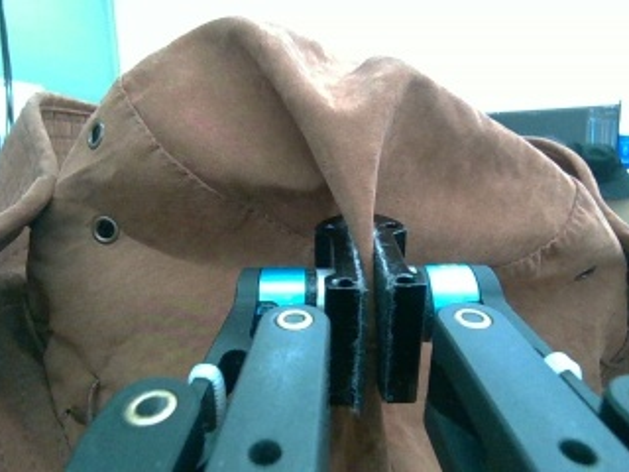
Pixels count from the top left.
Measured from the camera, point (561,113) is 1.62 meters away.
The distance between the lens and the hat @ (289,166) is 0.14 meters.
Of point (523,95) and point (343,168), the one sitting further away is point (523,95).
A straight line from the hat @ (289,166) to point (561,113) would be 1.81 meters long.
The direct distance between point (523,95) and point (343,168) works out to 2.77 meters.
